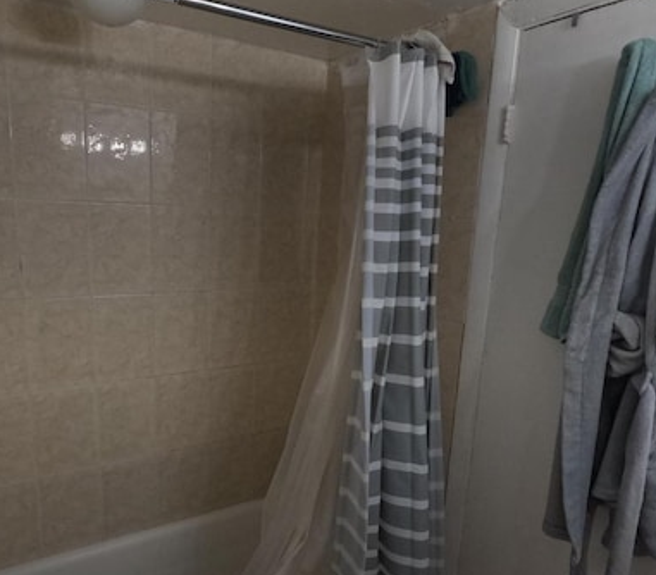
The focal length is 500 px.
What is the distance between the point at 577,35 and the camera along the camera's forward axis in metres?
1.15

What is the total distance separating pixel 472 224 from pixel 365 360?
1.55 ft

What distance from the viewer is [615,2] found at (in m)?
1.10

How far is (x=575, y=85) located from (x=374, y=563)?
1.23 metres

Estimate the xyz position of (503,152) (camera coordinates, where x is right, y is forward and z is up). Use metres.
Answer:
(0.42, 1.28, 0.32)

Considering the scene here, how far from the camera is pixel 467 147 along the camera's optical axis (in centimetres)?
136

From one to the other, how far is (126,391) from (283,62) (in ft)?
4.02

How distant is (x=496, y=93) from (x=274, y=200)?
799 mm

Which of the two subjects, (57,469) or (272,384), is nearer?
(57,469)

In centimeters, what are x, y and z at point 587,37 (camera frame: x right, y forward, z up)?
(54, 114, 52)

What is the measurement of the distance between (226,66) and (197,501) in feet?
5.00

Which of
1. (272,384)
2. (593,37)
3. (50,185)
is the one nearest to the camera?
(593,37)

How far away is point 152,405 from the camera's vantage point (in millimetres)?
1624

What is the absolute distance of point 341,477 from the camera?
1.25 metres

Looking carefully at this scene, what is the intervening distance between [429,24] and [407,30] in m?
0.08

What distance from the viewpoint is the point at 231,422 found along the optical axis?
71.3 inches

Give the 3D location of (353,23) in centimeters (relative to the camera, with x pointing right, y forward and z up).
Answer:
(6, 146, 73)

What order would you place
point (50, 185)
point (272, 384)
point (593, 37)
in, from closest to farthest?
1. point (593, 37)
2. point (50, 185)
3. point (272, 384)

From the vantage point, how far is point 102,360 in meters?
1.51

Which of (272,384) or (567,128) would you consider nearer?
(567,128)

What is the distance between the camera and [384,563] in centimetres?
128

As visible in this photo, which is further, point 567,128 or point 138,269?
point 138,269

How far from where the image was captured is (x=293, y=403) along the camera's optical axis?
194 cm
